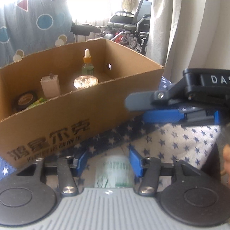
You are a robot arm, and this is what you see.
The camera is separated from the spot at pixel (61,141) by 19.4 centimetres.
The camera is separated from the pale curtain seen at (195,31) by 78.5 centimetres.
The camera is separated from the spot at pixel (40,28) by 117.3 centimetres.
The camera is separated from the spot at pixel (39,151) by 17.8 centimetres.
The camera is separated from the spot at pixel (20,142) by 14.3 centimetres.
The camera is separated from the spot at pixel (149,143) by 23.8 centimetres.
